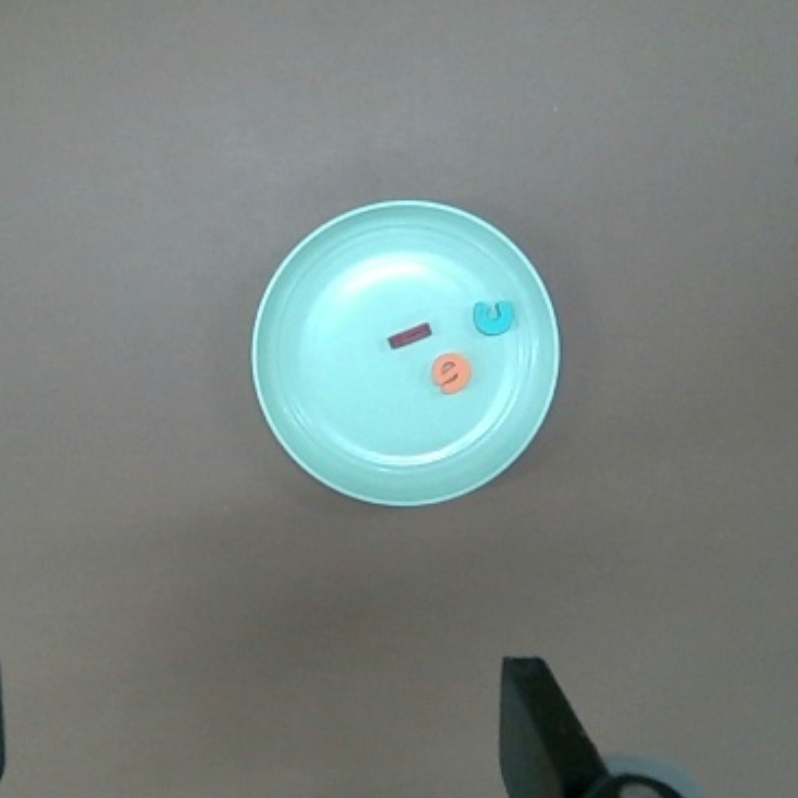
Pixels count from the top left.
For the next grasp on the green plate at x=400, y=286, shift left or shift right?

That's right.

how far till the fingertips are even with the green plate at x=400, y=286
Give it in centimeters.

Something like 40.3 centimeters.

